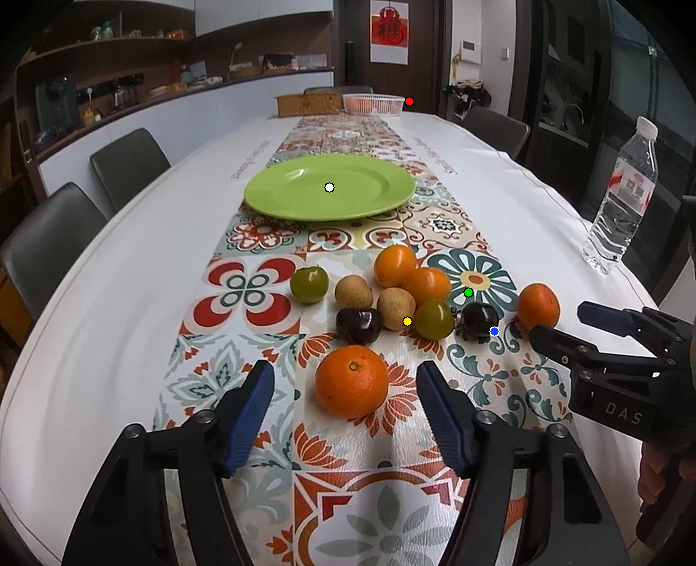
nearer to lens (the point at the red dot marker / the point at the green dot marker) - The point at the green dot marker.
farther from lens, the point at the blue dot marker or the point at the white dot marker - The point at the white dot marker.
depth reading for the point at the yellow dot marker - 6.7 inches.
